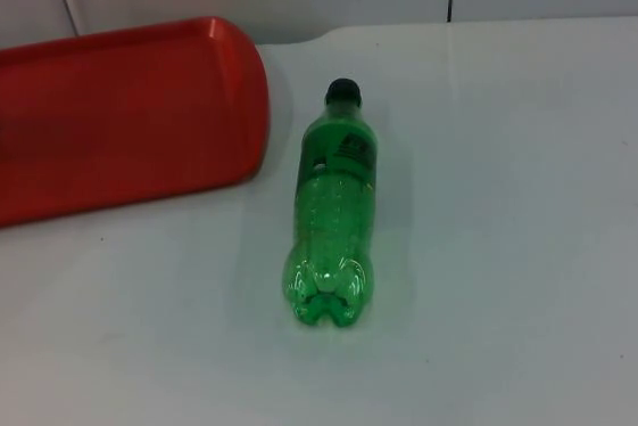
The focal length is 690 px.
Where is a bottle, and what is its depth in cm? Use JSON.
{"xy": [329, 270], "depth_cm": 45.3}
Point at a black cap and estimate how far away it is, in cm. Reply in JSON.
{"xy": [344, 89], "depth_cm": 59.5}
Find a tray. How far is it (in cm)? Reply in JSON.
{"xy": [151, 112], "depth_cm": 65.3}
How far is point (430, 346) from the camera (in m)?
0.470
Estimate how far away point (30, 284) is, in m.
0.526
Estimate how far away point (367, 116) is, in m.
0.638
